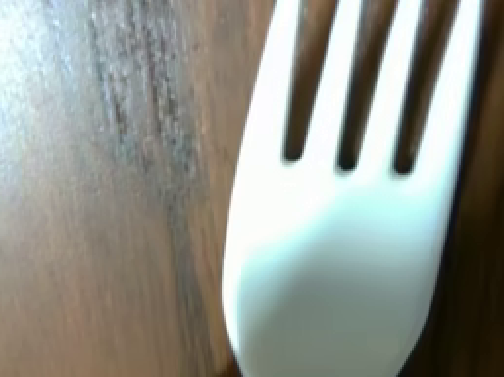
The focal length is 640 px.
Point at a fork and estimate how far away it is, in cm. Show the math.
Location: (332, 277)
Endpoints: (223, 250), (433, 288)
Apparent size = √((433 − 223)² + (288 − 250)²) = 213 px
Physical size ≈ 2.5 cm
Distance = focal length × physical size ÷ apparent size = 640 × 2.5 ÷ 213 = 7.5 cm
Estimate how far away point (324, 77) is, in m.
0.069
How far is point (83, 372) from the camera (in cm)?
9.0
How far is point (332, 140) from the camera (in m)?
0.070
